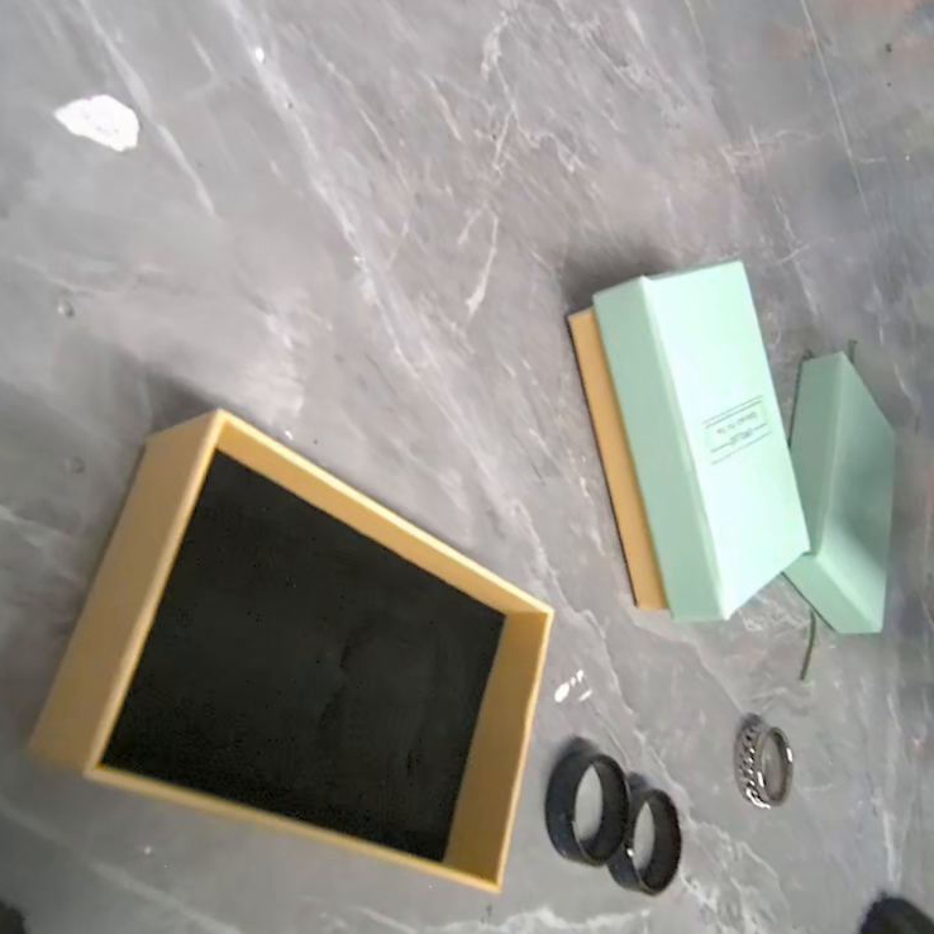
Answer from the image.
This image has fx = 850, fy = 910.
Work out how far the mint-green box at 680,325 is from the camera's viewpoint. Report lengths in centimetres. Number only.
20.4

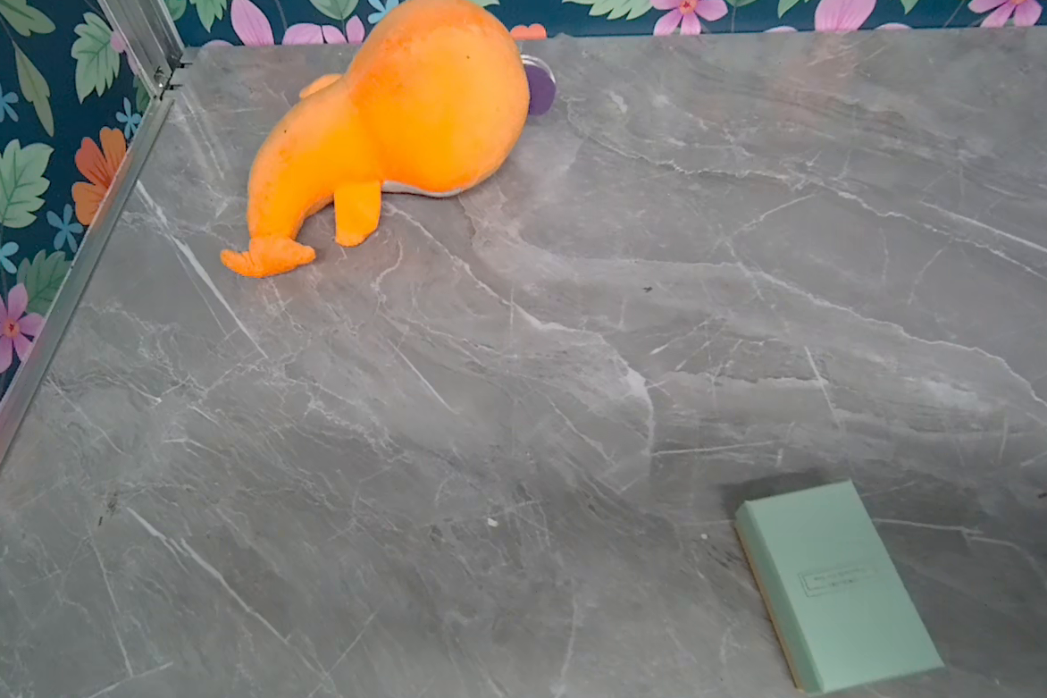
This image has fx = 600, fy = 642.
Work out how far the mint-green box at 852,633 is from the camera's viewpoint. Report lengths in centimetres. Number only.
25.5

